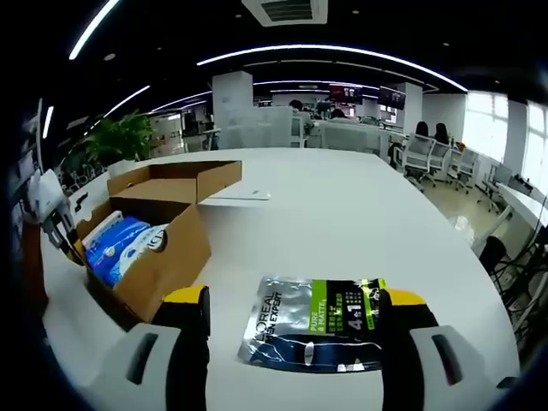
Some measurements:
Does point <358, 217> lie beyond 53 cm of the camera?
No
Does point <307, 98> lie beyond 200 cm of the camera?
Yes
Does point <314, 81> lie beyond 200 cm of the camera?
Yes
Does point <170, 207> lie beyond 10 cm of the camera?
Yes
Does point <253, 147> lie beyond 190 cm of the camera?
No
